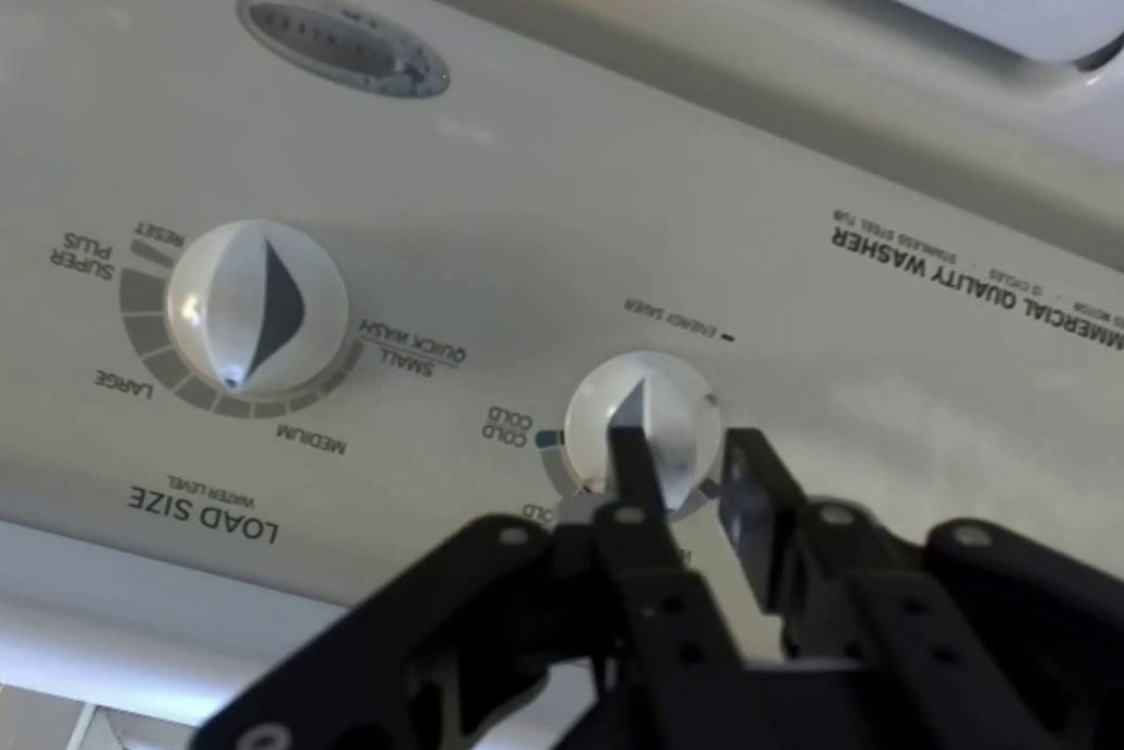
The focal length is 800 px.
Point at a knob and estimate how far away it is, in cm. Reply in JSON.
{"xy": [255, 287], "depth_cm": 16.4}
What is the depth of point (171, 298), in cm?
18.1
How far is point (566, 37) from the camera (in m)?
0.220
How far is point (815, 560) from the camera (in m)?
0.115
